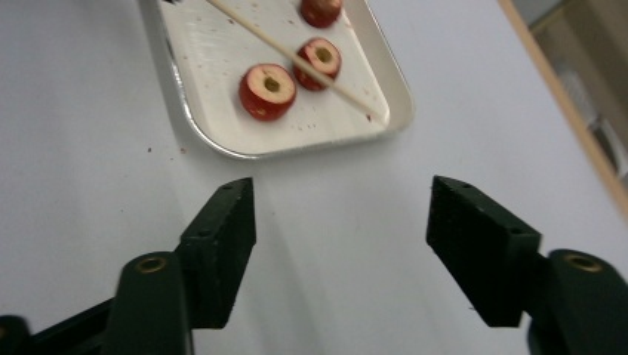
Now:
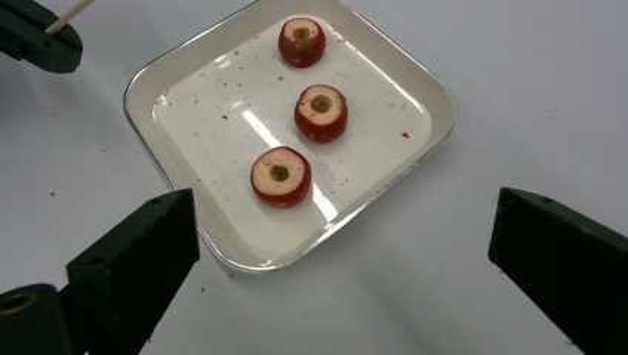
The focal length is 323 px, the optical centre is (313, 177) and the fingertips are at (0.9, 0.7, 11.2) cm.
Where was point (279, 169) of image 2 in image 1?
[271, 82]
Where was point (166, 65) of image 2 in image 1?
out of view
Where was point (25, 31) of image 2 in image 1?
out of view
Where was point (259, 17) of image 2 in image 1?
out of view
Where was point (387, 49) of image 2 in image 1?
[381, 50]
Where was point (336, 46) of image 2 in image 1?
[343, 27]
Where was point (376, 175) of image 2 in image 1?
[338, 134]
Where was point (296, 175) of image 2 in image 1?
[286, 93]
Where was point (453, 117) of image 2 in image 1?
[409, 120]
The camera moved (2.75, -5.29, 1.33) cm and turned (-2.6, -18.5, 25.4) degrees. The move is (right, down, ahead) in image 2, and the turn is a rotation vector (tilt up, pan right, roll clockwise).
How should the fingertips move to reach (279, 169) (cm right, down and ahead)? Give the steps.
Match in image 1: (271, 82)
Lens distortion: small
With the camera's turn undone = (271, 82) rotated by (2.6, 18.5, -25.4) degrees = (332, 72)
Shift in y = 72 - 169 = -97 px
Pixels from centre = 72 - 177 = -105 px
Depth = (focal length * move down - pixels from centre * move ahead) / shift = (323 * (-5.29) - (-105) * 1.33) / (-97) = (-1708.67 - (-139.65)) / (-97) = -1569.02 / (-97) = 16.2 cm
Right of the camera = (x - centre x) * depth / focal length = (279 - 313) * 16.2 / 323 = -1.7 cm
Down from the camera = (y - centre y) * depth / focal length = (169 - 177) * 16.2 / 323 = -0.4 cm
Offset = (right, down, depth) - fingertips = (-1.7, -0.4, 16.2) - (0.9, 0.7, 11.2) = (-2.6, -1.1, 5.0) cm
Between the fingers? no
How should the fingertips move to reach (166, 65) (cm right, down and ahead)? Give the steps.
Match in image 1: out of view, so can't triangulate
Depth by eye ≈ 20.0 cm
Right of the camera = (x - centre x) * depth / focal length = (166 - 313) * 20.0 / 323 = -9.1 cm
Down from the camera = (y - centre y) * depth / focal length = (65 - 177) * 20.0 / 323 = -6.9 cm
Offset = (right, down, depth) - fingertips = (-9.1, -6.9, 20.0) - (0.9, 0.7, 11.2) = (-10.0, -7.6, 8.8) cm
Between the fingers? no
